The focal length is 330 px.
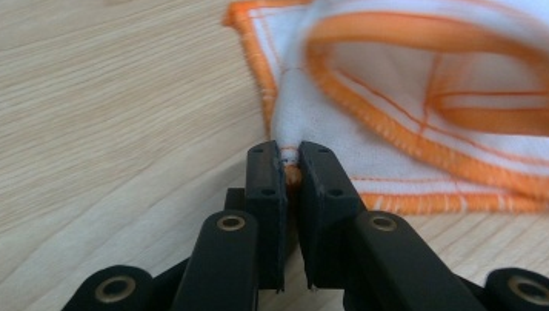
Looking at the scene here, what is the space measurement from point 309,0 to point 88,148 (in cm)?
11.6

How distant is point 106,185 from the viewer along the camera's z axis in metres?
0.11

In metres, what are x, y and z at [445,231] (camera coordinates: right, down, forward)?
(0.055, 0.025, 0.110)

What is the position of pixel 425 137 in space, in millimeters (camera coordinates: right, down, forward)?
(47, -6, 107)

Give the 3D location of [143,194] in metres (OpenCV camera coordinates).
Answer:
(-0.044, 0.013, 0.110)

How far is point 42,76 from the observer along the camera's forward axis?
133mm

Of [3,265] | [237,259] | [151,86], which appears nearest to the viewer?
[237,259]

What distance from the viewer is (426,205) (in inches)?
3.95

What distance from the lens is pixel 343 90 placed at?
0.385 feet

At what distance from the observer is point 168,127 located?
0.12 m

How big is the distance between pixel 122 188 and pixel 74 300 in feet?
0.20

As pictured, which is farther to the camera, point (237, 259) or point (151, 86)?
point (151, 86)

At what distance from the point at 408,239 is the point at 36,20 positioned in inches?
7.02

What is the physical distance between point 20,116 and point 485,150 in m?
0.16

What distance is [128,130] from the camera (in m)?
0.12

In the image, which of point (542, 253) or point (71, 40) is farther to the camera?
point (71, 40)

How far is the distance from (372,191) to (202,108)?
70 millimetres

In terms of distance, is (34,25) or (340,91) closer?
(340,91)

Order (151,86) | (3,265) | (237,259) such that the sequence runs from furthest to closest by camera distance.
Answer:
(151,86) → (3,265) → (237,259)

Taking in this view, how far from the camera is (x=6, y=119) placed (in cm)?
12.2

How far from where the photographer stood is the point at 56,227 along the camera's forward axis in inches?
4.07

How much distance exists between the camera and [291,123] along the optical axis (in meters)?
0.11

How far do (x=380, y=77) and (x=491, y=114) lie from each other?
0.115 ft
